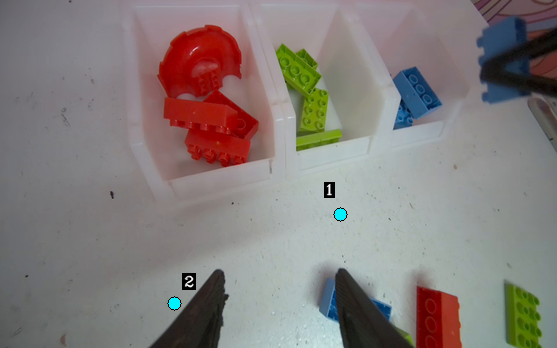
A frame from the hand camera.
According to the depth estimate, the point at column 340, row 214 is 239 mm from the camera.
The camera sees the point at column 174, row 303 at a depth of 182 mm.
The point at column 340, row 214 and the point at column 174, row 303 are 192 mm apart.
